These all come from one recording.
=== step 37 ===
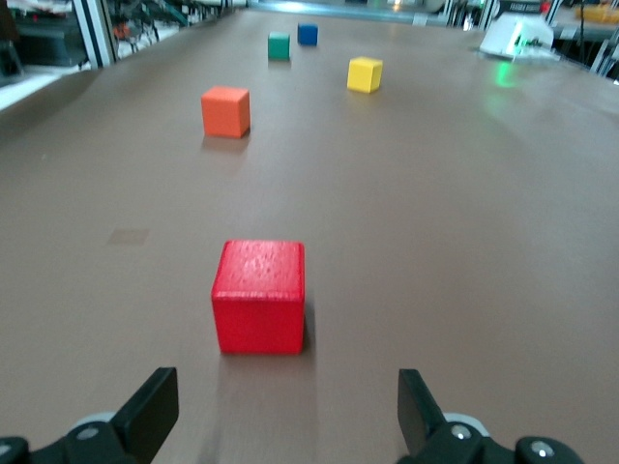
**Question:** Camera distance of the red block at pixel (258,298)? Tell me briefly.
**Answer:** Roughly 19.7 cm.

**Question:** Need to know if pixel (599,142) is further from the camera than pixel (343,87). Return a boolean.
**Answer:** false

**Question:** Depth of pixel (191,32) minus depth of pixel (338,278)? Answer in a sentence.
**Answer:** The gap is 85.8 cm.

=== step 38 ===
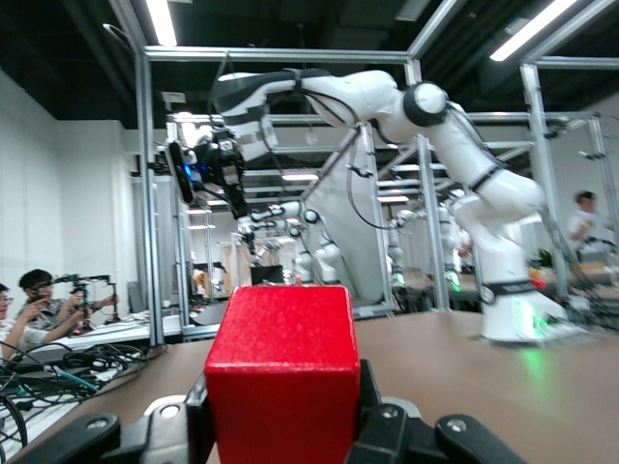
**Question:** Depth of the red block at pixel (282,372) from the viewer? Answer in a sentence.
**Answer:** Its depth is about 11.7 cm.

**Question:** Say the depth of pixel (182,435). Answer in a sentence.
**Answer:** The camera is 10.3 cm from pixel (182,435).

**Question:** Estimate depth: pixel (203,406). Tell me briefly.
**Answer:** 12.4 cm or so.

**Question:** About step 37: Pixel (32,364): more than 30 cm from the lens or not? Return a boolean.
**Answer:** false

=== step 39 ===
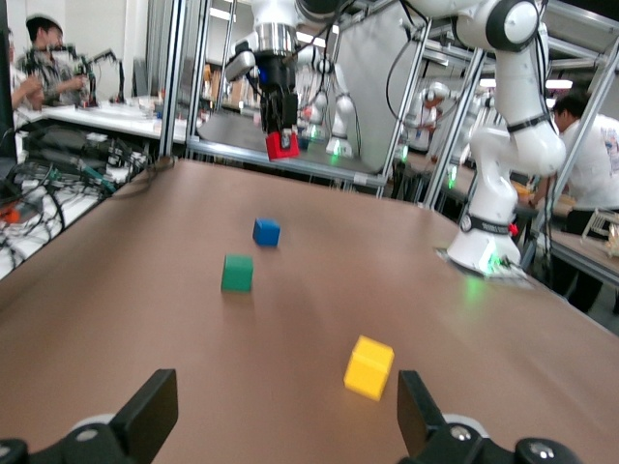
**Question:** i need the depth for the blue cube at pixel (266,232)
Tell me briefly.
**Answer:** Around 89.1 cm.

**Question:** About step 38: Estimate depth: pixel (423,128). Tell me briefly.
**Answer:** 89.6 cm or so.

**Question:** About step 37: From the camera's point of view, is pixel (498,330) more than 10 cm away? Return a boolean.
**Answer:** true

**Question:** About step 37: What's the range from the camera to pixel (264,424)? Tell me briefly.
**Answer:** About 18.9 cm.

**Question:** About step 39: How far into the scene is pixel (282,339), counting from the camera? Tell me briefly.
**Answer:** Around 57.3 cm.

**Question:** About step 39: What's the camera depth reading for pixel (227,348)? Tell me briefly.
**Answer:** Looks like 52.3 cm.

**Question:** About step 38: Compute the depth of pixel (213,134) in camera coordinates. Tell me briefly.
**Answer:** Maybe 62.3 cm.

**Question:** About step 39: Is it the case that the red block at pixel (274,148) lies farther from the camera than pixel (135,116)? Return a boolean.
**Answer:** false

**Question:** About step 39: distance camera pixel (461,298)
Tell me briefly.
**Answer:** 86.8 cm.

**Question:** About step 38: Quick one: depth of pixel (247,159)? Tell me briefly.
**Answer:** 66.2 cm.

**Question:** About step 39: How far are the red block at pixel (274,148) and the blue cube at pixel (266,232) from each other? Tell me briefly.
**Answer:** Around 24.3 cm.

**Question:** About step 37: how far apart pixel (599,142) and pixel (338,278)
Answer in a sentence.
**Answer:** It's about 53.7 cm.

